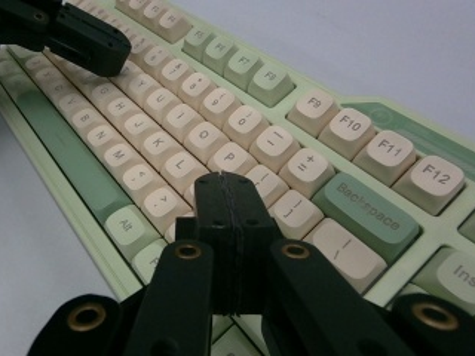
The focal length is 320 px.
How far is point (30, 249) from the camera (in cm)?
17.5
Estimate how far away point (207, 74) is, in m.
0.182
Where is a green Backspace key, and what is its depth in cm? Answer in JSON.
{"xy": [367, 206], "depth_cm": 12.1}
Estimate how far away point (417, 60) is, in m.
0.201
